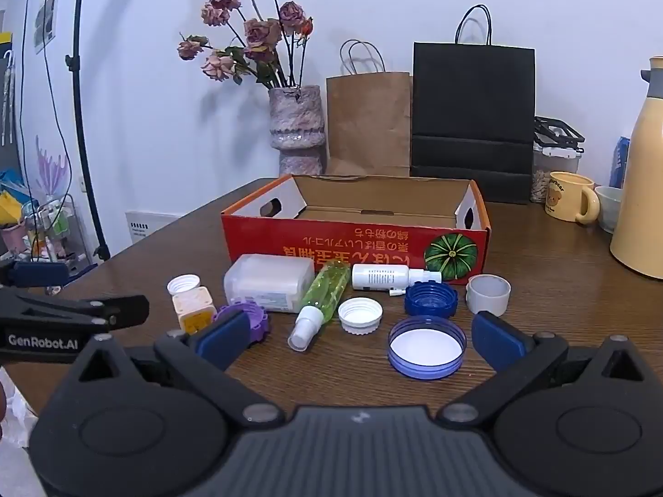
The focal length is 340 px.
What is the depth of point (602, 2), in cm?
51.3
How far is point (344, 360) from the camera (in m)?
0.28
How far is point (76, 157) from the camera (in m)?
1.21
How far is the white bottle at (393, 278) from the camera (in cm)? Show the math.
Actual size ≈ 9.8 cm
Endpoints: (351, 278), (440, 280)
Size in pixels = √((440 − 351)² + (280 − 278)²) = 89 px
Distance = focal length × actual size ÷ size in pixels = 340 × 9.8 ÷ 89 = 37.4 cm
